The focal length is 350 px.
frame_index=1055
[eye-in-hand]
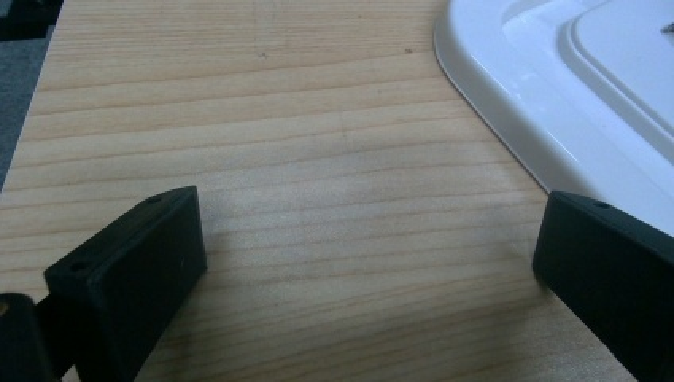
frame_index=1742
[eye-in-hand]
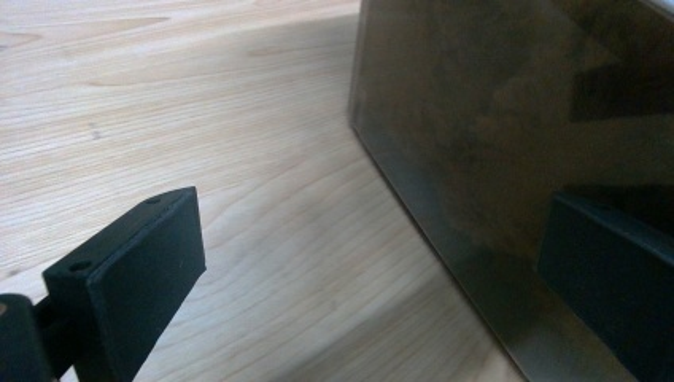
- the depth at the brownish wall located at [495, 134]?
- 99 millimetres.
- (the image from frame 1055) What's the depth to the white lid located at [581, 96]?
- 124 millimetres.
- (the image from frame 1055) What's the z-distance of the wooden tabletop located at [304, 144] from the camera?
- 115 millimetres.
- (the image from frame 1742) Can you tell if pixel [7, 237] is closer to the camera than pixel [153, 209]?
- No.
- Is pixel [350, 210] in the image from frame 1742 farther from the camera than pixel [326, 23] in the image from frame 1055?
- Yes.
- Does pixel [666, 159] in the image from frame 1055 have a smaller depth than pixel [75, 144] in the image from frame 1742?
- Yes.
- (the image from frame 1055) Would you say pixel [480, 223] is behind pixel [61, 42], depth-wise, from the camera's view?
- No.
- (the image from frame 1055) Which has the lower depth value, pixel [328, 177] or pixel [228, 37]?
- Pixel [328, 177].
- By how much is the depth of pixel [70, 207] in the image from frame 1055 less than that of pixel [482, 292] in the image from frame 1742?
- 38 millimetres.
